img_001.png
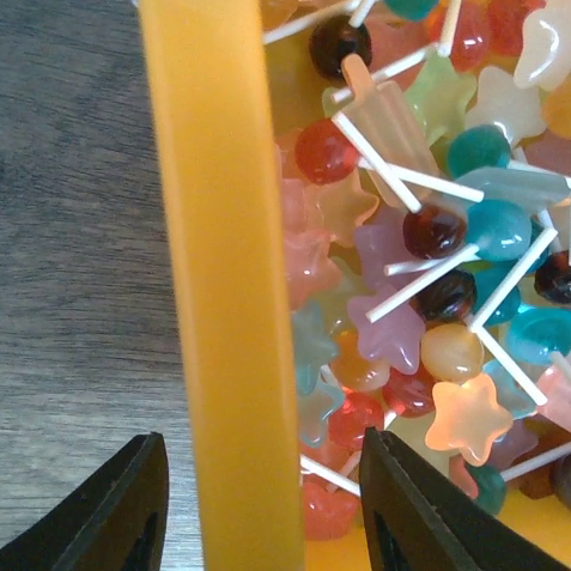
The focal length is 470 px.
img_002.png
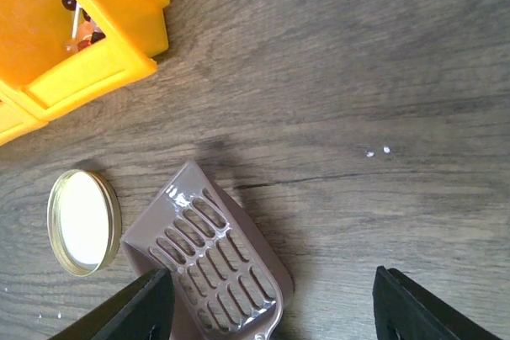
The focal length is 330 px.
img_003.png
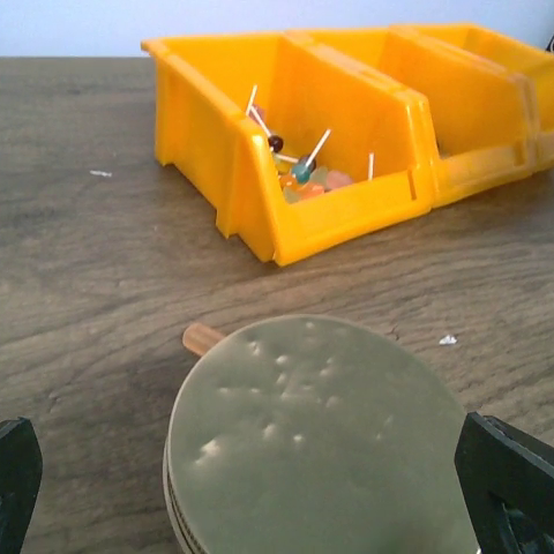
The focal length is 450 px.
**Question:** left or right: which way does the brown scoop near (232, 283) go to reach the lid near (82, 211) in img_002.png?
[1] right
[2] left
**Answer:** 2

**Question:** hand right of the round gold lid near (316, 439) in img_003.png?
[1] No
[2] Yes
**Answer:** 1

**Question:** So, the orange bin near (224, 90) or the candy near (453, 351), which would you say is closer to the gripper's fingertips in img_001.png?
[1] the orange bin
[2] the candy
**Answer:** 2

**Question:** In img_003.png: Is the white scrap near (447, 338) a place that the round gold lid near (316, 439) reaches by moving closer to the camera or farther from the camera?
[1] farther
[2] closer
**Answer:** 1

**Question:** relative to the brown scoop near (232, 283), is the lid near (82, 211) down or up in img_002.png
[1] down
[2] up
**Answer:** 2

